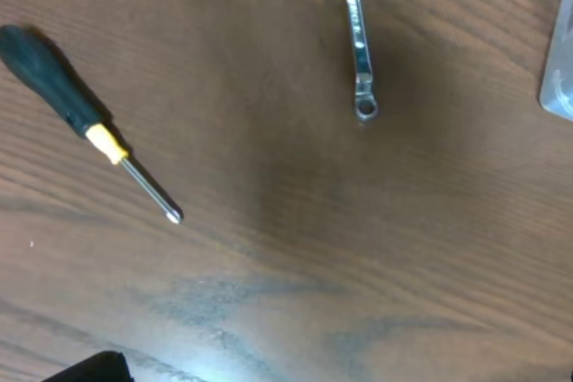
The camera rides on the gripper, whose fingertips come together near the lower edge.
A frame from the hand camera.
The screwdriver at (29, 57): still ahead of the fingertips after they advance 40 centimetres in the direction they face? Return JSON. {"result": false}
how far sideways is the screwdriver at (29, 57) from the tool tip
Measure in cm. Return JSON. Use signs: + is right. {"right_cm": -18.5}
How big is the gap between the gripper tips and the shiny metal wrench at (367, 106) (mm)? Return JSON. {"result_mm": 235}
